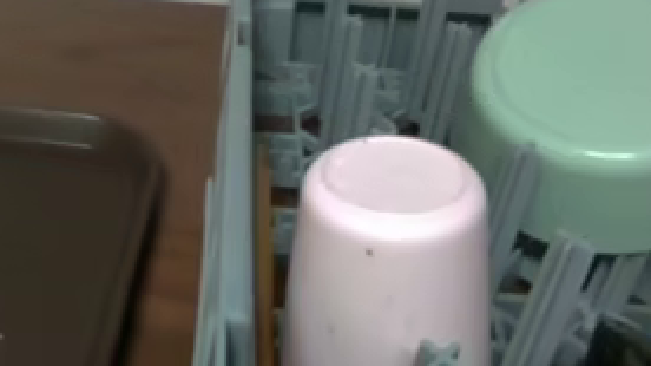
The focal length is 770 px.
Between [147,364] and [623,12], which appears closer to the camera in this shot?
[147,364]

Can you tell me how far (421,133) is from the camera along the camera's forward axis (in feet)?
1.536

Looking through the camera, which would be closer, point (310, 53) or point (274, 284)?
point (274, 284)

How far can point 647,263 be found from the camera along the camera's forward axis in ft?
1.129

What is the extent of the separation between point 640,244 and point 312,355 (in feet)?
0.465

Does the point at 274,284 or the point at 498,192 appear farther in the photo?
the point at 274,284

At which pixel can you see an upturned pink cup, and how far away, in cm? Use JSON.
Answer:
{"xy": [383, 279], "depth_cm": 23.7}

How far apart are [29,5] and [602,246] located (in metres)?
0.440

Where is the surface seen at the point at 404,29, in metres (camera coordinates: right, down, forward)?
(0.048, -0.097, 0.490)

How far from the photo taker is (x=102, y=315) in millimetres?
320

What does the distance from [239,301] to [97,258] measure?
0.169 meters

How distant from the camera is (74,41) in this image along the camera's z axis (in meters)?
0.523

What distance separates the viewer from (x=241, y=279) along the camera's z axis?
207 mm

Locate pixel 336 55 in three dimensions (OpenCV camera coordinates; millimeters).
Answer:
(5, -80, 484)

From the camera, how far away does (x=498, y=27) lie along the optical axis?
0.348 metres

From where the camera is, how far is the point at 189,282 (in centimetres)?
35.1

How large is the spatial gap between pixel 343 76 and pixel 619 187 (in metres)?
0.155

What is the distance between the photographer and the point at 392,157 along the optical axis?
0.260 m
